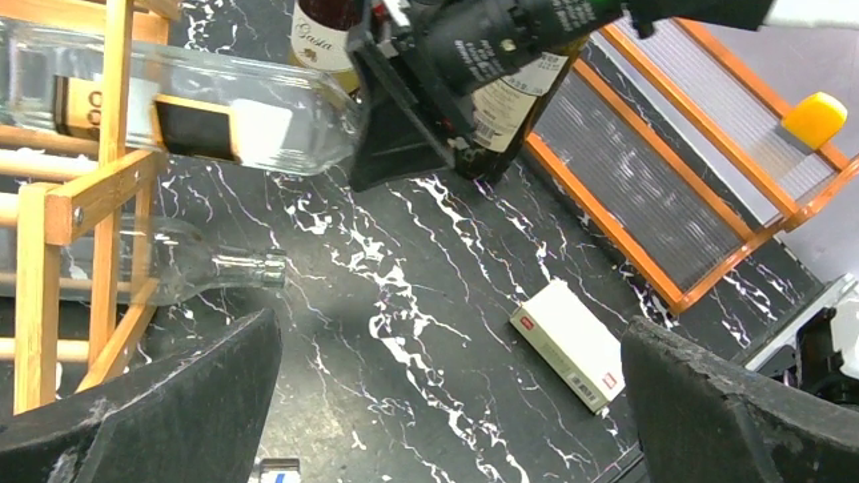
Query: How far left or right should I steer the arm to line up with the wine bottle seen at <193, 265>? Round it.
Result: 18 cm left.
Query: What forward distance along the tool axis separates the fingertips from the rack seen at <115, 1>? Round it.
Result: The rack seen at <115, 1> is 20 cm ahead.
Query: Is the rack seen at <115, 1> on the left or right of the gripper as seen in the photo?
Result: My answer: left.
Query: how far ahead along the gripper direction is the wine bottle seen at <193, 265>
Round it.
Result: 17 cm or so.
